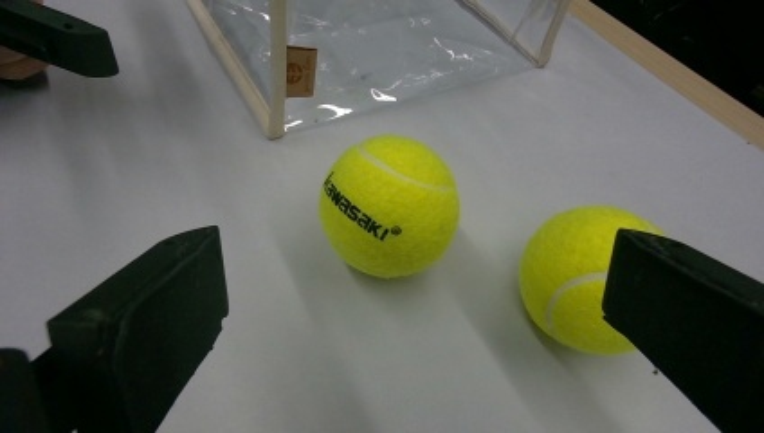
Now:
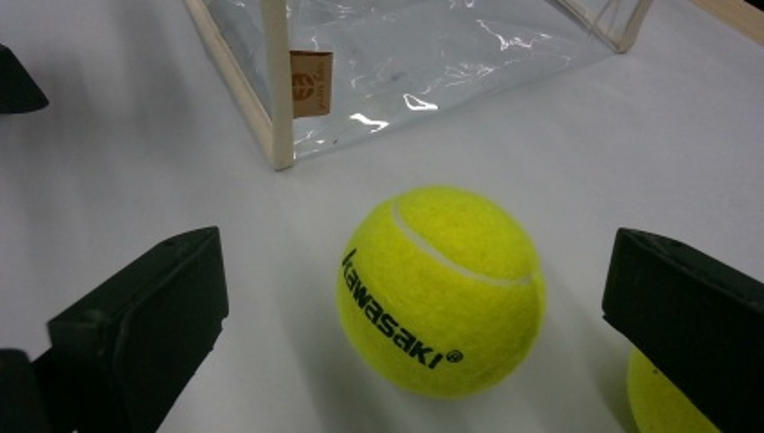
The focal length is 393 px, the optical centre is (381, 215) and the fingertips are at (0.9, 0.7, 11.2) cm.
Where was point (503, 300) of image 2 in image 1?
[427, 195]
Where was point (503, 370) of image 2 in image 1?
[429, 245]
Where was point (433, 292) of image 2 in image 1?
[382, 188]
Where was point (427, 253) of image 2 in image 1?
[379, 166]
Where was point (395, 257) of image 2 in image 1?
[359, 170]
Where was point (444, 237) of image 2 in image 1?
[390, 157]
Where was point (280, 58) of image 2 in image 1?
[279, 48]
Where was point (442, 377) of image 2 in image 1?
[388, 247]
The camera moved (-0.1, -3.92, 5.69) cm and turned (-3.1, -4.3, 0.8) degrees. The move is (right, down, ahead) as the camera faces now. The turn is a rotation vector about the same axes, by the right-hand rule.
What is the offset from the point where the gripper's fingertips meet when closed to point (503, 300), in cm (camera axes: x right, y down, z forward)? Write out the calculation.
In image 1: (427, 195)
Lens distortion: small
With the camera's turn undone = (427, 195) rotated by (3.1, 4.3, -0.8) degrees = (457, 172)
Shift in y = 172 - 300 = -128 px
Pixels from centre = 172 - 215 = -43 px
Depth = (focal length × move down - pixels from centre × move ahead) / shift = (393 × (-3.92) - (-43) × 5.69) / (-128) = (-1540.56 - (-244.67)) / (-128) = -1295.89 / (-128) = 10.1 cm
Right of the camera = (x - centre x) × depth / focal length = (503 - 381) × 10.1 / 393 = 3.1 cm
Down from the camera = (y - centre y) × depth / focal length = (300 - 215) × 10.1 / 393 = 2.2 cm
From the fingertips = (right, down, depth) - fingertips = (3.1, 2.2, 10.1) - (0.9, 0.7, 11.2) = (2.2, 1.5, -1.1) cm
Would closing now pinch that exact spot? maybe
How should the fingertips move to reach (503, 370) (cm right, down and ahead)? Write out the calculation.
In image 1: (429, 245)
Lens distortion: small
With the camera's turn undone = (429, 245) rotated by (3.1, 4.3, -0.8) degrees = (459, 223)
Shift in y = 223 - 370 = -147 px
Pixels from centre = 223 - 215 = 8 px
Depth = (focal length × move down - pixels from centre × move ahead) / shift = (393 × (-3.92) - 8 × 5.69) / (-147) = (-1540.56 - 45.52) / (-147) = -1586.08 / (-147) = 10.8 cm
Right of the camera = (x - centre x) × depth / focal length = (503 - 381) × 10.8 / 393 = 3.4 cm
Down from the camera = (y - centre y) × depth / focal length = (370 - 215) × 10.8 / 393 = 4.3 cm
From the fingertips = (right, down, depth) - fingertips = (3.4, 4.3, 10.8) - (0.9, 0.7, 11.2) = (2.5, 3.6, -0.4) cm
Would closing now pinch that exact spot? no
